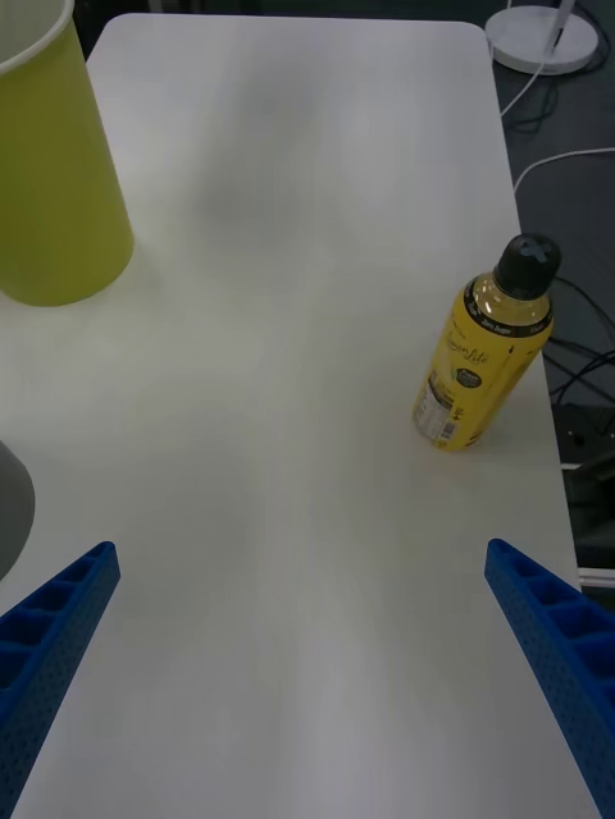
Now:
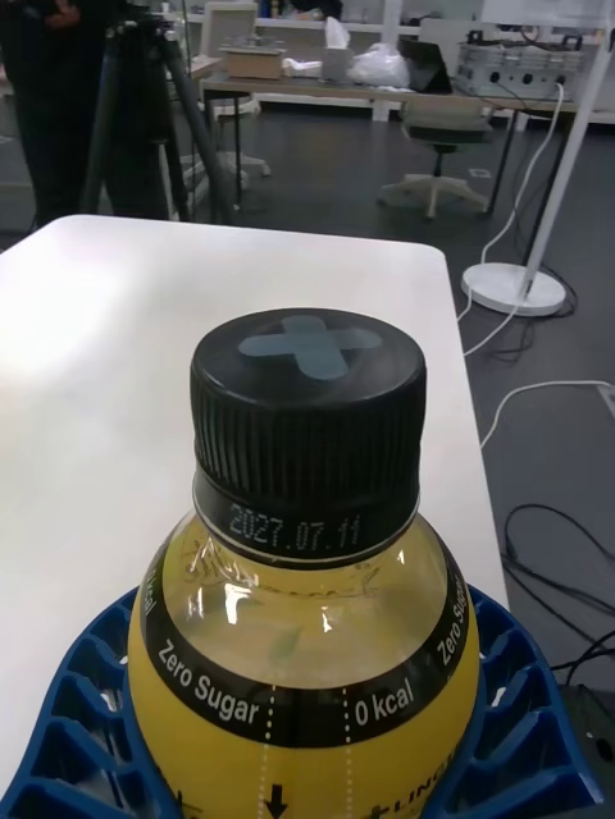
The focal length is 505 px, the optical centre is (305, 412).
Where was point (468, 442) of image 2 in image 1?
[510, 214]
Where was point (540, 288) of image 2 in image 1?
[570, 38]
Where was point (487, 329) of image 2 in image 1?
[508, 94]
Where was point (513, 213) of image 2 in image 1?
out of view
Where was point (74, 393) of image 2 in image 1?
[216, 200]
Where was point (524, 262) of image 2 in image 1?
[556, 4]
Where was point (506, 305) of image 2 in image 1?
[531, 63]
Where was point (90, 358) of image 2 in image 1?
[213, 171]
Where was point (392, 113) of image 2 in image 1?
out of view
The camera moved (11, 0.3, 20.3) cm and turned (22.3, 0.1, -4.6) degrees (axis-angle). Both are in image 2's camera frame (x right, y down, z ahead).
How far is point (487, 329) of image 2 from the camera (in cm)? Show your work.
Same point in image 1: (508, 94)
Lens distortion: small
Corrected for the turn = (508, 94) rotated by (-22.3, -0.1, 4.6) degrees = (494, 338)
Shift in y = 338 - 329 = 9 px, too small to triangulate
Estimated depth ~ 203.8 cm
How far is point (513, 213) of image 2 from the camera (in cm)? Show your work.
Same point in image 1: out of view, so can't triangulate
Estimated depth ~ 300.6 cm
